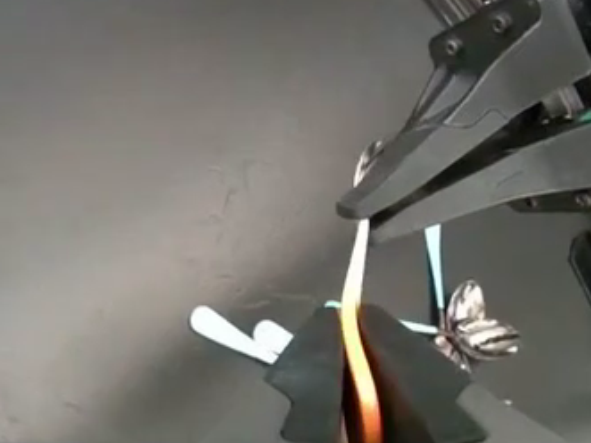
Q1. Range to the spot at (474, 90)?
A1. Roughly 0.160 m from the viewpoint.

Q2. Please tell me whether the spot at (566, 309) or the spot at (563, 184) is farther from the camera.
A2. The spot at (566, 309) sits farther back.

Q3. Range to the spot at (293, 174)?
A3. About 0.450 m.

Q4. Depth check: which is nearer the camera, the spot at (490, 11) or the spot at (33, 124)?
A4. It's the spot at (490, 11).

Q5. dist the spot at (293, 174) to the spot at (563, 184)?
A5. The distance is about 0.299 m.

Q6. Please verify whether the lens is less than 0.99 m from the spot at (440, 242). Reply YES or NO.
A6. YES

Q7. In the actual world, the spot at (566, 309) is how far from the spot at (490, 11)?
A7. Close to 0.433 m.

